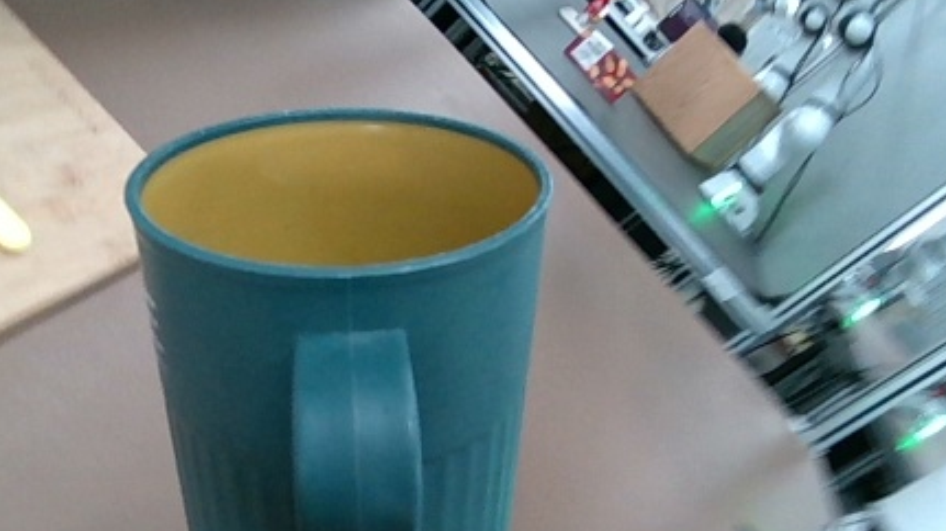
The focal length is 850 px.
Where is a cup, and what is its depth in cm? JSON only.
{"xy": [343, 367], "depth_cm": 12.6}
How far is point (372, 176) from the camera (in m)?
0.197
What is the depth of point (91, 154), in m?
0.544
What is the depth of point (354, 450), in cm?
11.9
